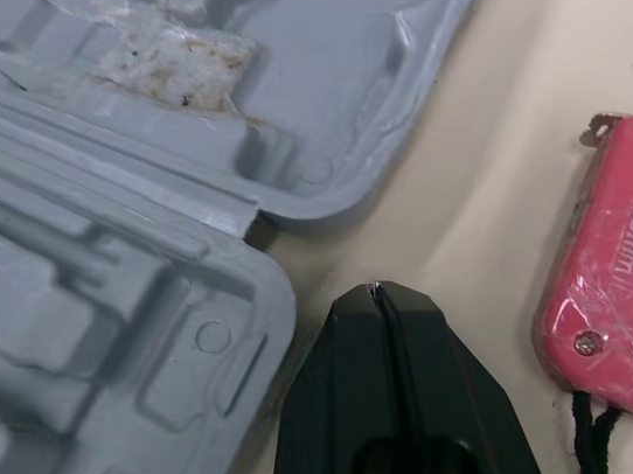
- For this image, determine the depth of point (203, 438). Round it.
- 8 cm.
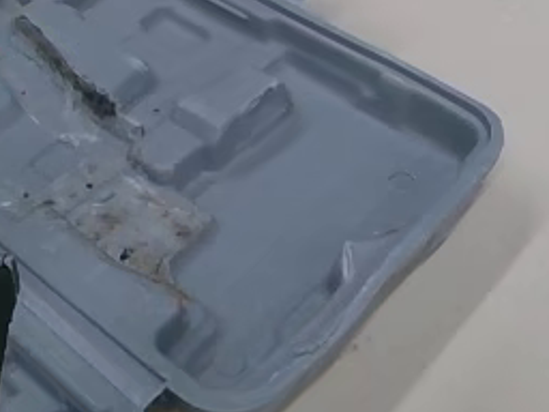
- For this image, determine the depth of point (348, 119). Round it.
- 26 cm.
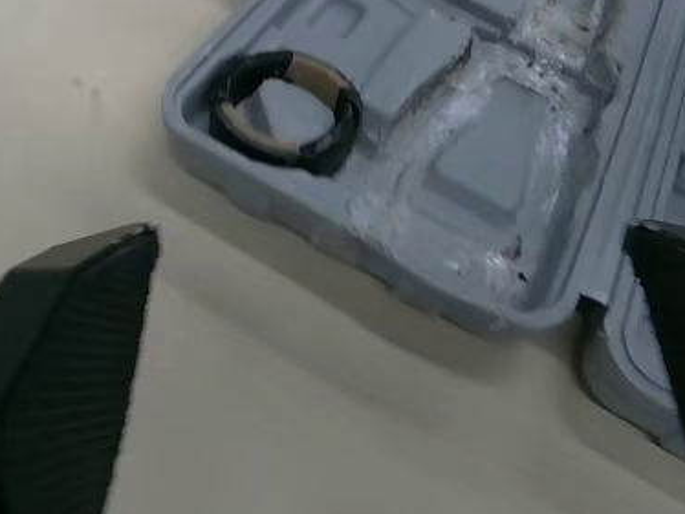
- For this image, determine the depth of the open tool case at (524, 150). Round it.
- 22 cm.
